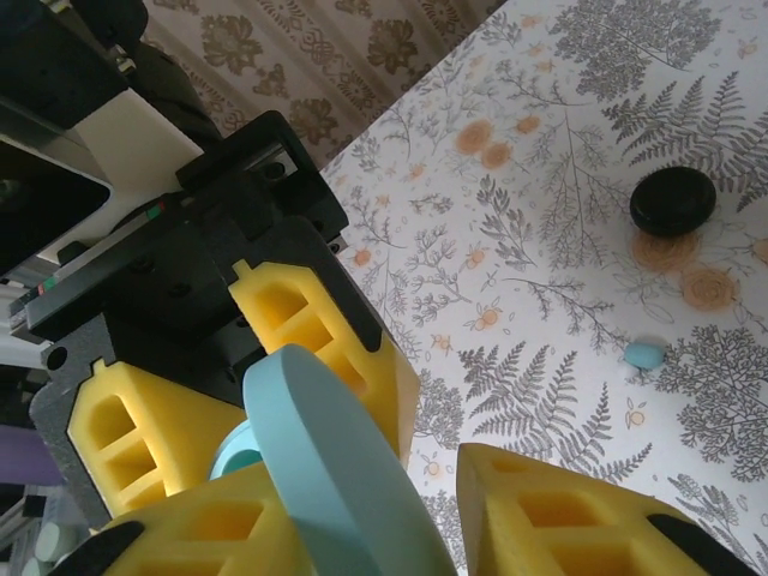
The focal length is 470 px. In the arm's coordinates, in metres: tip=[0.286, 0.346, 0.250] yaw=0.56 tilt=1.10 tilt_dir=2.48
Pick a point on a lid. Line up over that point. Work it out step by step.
Lid: at (330, 462)
Going straight down, the gripper lands at: (393, 466)
Gap right in the picture ~ 0.010 m (measured in the arm's xy plane; from this camera angle, the point appears left of the landing spot)
Gap up in the picture ~ -0.006 m
Picture right, in the arm's axes = (cos(yaw), sin(yaw)) = (cos(0.56), sin(0.56)) = (0.847, 0.531)
Picture up, in the arm's axes = (-sin(yaw), cos(yaw)) = (-0.531, 0.847)
Move = gap right * picture right + gap up * picture up = 0.010 * (0.847, 0.531) + (-0.006) * (-0.531, 0.847) = (0.012, 0.000) m
Target = tip + move = (0.286, 0.346) + (0.012, 0.000) = (0.298, 0.346) m
Distance to move = sqrt(0.012**2 + 0.000**2) = 0.012 m
Lined up before the move (within 0.02 m)? 0.012 < 0.02, so yes
